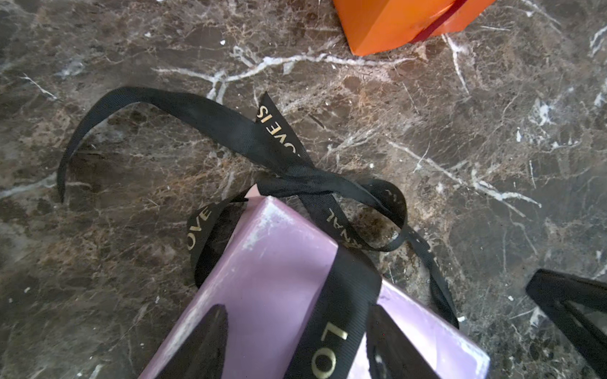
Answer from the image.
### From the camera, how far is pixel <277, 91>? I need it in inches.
The estimated depth of pixel <277, 91> from the camera is 7.8 in.

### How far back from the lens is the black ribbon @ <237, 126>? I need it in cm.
Measured from the camera, the black ribbon @ <237, 126> is 17.9 cm away.

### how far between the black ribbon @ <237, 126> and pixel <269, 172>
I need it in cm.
The estimated distance from pixel <269, 172> to the black ribbon @ <237, 126> is 4.0 cm.

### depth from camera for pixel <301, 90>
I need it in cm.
The camera is separated from pixel <301, 90> by 20.3 cm.

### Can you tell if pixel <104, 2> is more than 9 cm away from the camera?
yes

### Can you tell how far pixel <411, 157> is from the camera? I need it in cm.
Pixel <411, 157> appears at a camera distance of 22.1 cm.

